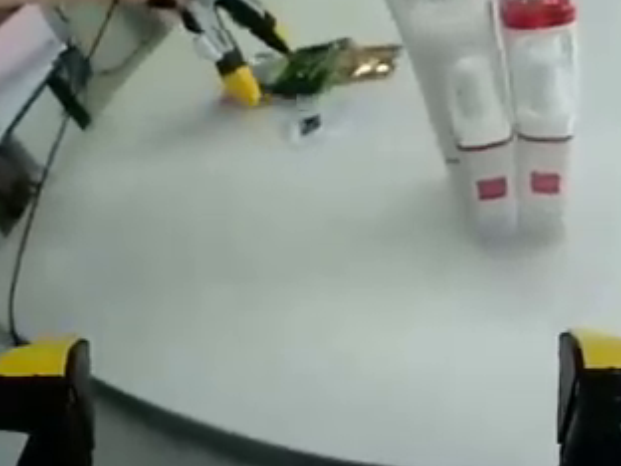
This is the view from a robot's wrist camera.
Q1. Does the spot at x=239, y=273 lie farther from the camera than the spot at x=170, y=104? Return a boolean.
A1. false

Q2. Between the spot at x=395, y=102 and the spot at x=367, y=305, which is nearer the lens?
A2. the spot at x=367, y=305

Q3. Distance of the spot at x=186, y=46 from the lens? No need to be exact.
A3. ~70 cm

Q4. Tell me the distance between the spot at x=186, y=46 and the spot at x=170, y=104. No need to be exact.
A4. ~22 cm

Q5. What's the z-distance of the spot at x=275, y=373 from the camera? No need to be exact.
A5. ~25 cm

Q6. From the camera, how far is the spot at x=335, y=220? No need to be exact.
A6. ~30 cm

